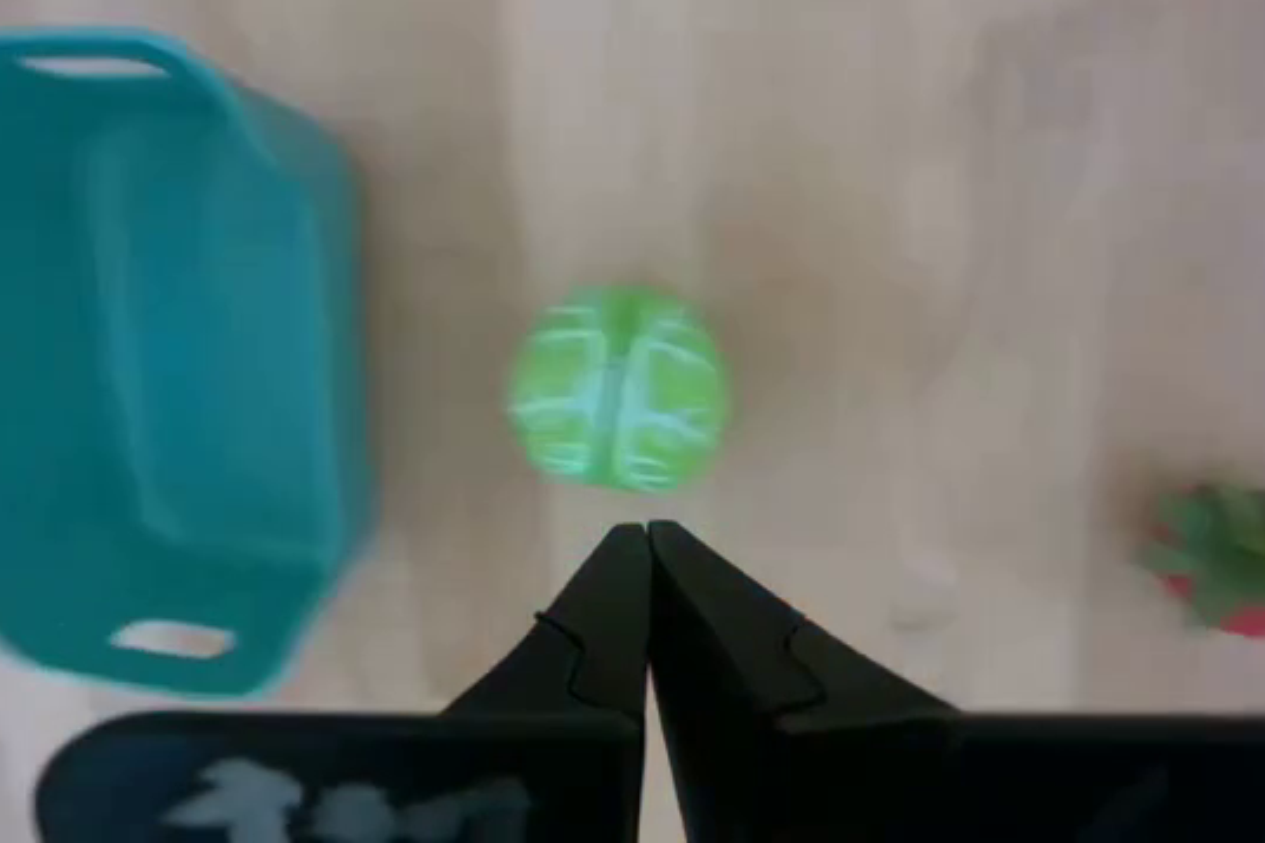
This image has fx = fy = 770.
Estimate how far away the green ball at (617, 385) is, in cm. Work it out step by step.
Real span ≈ 4.9 cm
Opposite edges: (516, 369), (728, 403)
Apparent span = √((728 - 516)² + (403 - 369)²) = 215 px
Distance = focal length × real span / apparent span = 770 × 4.9 / 215 = 17.5 cm
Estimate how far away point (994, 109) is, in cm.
17.1
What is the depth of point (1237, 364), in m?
0.175
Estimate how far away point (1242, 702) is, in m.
0.196
